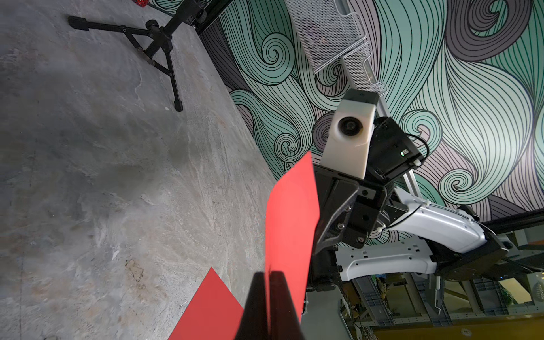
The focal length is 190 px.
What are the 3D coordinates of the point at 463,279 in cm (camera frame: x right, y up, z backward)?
(40.4, -20.5, -39.3)

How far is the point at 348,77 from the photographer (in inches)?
21.77

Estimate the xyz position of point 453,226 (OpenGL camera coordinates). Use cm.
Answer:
(32.5, -8.8, -33.4)

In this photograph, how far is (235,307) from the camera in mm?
352

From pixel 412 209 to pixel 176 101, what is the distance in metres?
0.49

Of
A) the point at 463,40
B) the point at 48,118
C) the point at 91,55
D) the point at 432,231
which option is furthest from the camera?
the point at 463,40

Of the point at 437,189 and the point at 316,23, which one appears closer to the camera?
the point at 316,23

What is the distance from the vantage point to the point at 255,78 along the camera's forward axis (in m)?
0.69

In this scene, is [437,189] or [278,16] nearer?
[278,16]

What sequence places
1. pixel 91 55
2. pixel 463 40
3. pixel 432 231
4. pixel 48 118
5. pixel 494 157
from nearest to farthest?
pixel 48 118, pixel 91 55, pixel 432 231, pixel 463 40, pixel 494 157

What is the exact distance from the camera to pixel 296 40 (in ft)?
2.03

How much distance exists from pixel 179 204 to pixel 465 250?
0.54 meters

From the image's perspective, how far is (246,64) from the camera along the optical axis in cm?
68.3

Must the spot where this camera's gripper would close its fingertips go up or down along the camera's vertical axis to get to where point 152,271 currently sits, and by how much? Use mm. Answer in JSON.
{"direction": "down", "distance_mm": 76}

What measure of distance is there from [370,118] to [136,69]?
0.42 metres

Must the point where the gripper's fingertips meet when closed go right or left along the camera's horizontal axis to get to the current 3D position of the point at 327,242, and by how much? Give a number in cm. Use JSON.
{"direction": "right", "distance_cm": 5.8}

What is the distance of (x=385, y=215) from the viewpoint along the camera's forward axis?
0.29m

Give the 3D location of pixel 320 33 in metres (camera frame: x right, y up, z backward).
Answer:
(0.143, 0.360, -0.524)

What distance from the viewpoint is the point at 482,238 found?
338 millimetres

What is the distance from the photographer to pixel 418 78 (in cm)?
56.6

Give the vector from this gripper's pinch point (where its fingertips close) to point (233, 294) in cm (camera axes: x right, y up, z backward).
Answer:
(-6.7, -16.5, -26.6)

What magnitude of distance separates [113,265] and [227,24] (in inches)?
28.44

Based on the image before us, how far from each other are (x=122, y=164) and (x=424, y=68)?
0.77 m

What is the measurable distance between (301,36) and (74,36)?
0.48 m

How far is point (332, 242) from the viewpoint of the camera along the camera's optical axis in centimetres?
19.7

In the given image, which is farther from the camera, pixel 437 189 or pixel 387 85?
pixel 437 189

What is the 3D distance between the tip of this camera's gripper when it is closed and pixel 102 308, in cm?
23.1
